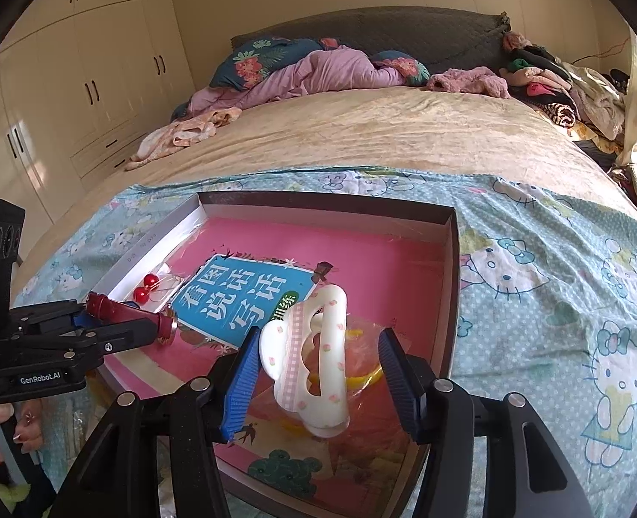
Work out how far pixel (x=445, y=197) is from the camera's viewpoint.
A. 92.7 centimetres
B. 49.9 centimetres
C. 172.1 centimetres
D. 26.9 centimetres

D

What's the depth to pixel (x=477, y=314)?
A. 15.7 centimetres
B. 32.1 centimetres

A

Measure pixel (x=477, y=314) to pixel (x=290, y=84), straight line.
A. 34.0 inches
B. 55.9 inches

B

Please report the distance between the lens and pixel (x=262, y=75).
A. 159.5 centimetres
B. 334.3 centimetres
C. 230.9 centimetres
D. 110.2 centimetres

D

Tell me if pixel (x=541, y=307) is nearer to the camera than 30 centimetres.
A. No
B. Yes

B

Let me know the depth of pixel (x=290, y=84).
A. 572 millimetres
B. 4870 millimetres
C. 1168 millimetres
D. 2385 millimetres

C

